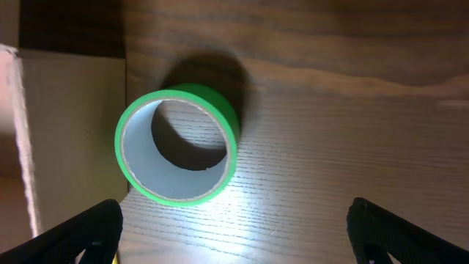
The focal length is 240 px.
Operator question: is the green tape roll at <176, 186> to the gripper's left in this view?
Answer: Yes.
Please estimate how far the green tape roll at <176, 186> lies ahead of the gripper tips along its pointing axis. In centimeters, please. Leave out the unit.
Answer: 8.9
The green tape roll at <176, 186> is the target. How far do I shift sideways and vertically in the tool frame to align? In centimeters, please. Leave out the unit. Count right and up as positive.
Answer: (-4.7, -5.3)
